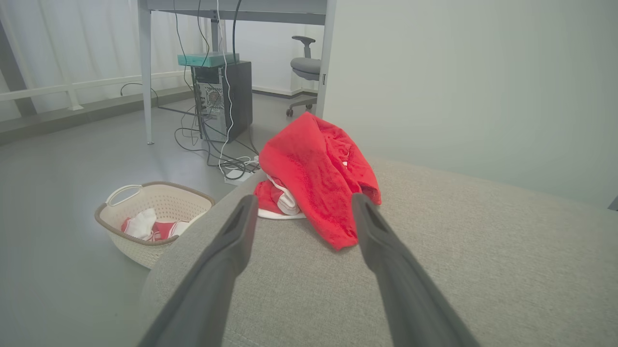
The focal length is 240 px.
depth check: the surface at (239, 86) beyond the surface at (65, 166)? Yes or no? Yes.
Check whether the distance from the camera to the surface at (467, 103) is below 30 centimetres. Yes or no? No.
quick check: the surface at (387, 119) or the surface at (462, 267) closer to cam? The surface at (462, 267).
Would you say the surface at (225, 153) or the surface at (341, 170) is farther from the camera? The surface at (225, 153).
